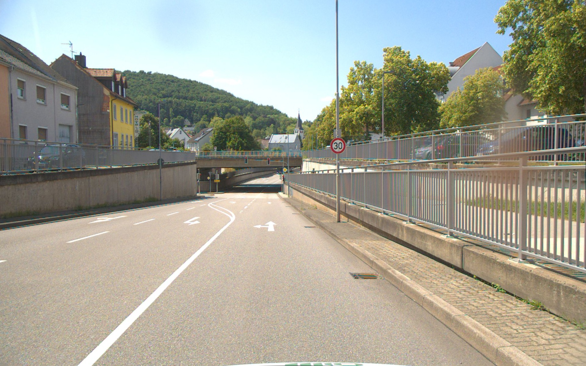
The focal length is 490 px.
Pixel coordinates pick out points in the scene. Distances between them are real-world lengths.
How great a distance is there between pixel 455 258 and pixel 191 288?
4.21 metres

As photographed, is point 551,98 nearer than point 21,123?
Yes

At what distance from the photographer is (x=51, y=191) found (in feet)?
71.8

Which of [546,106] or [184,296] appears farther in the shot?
[546,106]

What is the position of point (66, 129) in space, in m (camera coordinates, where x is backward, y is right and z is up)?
(-43.07, -20.26, 4.24)

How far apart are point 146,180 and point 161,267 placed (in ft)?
103

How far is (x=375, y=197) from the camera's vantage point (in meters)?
14.6

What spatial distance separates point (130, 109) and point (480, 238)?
64.2 meters

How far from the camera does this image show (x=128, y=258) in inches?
401

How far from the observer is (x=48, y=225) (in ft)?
59.6

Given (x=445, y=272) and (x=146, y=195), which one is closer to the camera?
(x=445, y=272)

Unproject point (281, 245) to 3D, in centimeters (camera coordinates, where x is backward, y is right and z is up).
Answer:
(-1270, -43, -160)

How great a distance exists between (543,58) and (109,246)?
50.6ft

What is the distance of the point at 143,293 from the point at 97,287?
895 millimetres

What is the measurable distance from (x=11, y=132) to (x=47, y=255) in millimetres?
26293

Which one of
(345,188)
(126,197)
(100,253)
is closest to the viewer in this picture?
(100,253)

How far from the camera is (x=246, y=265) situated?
9.38m

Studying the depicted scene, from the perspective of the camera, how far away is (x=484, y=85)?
5234 cm

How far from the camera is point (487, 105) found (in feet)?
166

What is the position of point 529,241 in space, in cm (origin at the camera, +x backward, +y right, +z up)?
(-604, 284, -71)

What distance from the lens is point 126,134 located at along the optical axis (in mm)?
63056

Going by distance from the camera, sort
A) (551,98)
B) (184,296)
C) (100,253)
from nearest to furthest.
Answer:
(184,296) → (100,253) → (551,98)

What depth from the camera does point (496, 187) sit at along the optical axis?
22.3 ft
